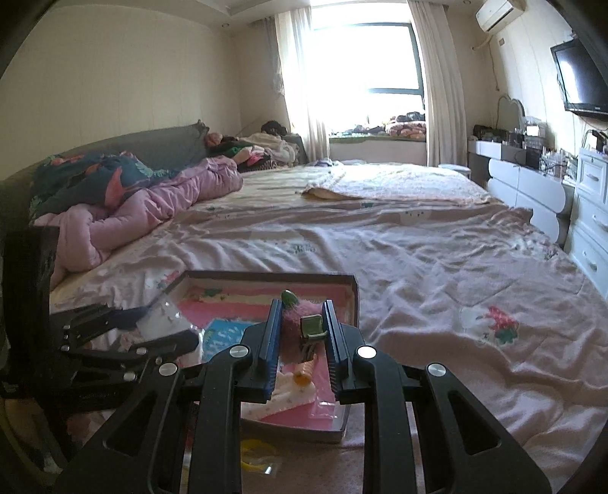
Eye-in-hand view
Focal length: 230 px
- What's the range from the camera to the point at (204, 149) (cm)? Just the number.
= 202.9
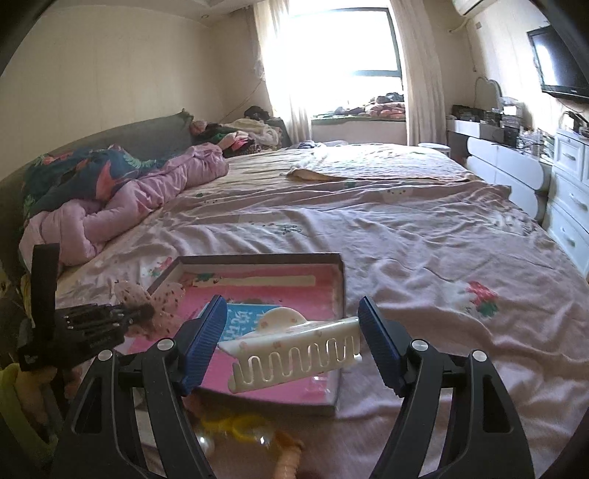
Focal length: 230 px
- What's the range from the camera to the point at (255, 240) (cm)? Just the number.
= 48.4
